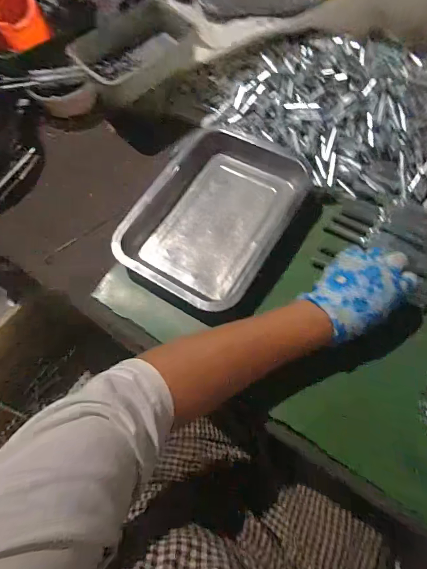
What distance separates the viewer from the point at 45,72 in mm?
556

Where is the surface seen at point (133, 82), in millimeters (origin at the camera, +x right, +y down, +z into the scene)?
(-124, -315, 539)

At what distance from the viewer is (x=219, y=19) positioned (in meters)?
0.663

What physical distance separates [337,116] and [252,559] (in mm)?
584

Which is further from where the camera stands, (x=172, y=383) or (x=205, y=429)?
(x=205, y=429)

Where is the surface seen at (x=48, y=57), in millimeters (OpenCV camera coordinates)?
(-313, -430, 655)

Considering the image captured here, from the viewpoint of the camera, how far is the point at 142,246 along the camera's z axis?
472 mm

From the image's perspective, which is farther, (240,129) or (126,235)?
(240,129)

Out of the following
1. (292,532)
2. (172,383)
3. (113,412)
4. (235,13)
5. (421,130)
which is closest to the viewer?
(113,412)

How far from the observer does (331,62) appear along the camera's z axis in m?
0.509

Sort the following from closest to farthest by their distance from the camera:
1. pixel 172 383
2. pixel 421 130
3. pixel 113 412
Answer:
1. pixel 113 412
2. pixel 172 383
3. pixel 421 130

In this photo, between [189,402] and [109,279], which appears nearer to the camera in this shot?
[189,402]

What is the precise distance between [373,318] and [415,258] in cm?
13.8

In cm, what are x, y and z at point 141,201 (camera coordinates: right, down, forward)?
(-9.7, -11.2, 46.9)

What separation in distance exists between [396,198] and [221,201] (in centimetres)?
24.4

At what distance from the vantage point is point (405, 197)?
0.485 m

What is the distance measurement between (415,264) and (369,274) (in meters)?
0.123

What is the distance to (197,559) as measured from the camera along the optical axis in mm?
251

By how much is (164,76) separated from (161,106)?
4.4 cm

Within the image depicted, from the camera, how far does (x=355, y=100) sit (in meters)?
0.505

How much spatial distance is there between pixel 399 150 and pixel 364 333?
0.954 feet

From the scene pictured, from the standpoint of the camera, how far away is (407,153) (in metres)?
0.494

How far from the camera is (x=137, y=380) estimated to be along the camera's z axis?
0.969ft
